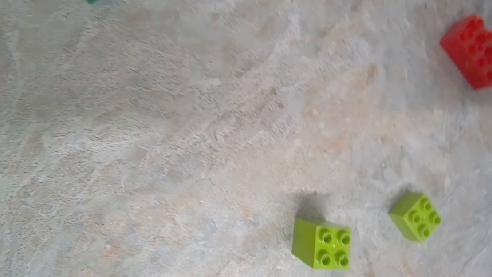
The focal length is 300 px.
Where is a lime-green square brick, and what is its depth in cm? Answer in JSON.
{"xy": [320, 240], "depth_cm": 23.0}
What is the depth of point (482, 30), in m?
0.288
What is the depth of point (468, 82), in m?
0.302
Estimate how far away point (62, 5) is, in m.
0.221
